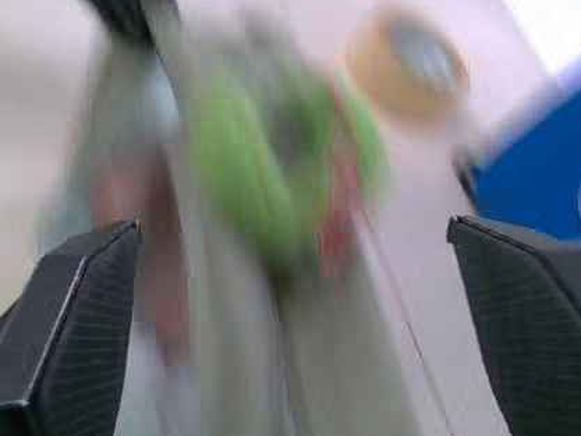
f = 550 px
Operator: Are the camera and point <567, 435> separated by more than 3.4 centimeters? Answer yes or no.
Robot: Yes.
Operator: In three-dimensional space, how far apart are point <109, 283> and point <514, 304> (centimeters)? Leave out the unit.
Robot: 6
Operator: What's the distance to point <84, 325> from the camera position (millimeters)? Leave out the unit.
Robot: 69
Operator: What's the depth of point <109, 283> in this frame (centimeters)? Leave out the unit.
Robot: 8
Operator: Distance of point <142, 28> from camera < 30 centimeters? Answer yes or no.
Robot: Yes.
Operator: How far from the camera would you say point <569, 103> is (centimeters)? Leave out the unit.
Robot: 39
